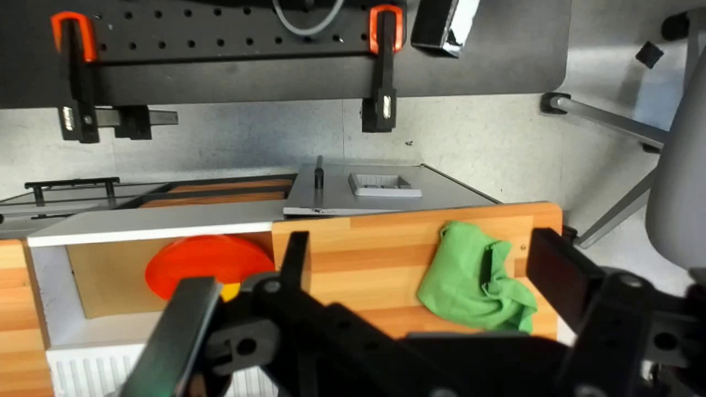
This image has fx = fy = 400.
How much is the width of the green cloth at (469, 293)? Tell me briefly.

About 14.9cm, judging by the image.

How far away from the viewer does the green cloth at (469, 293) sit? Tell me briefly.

55.9cm from the camera.

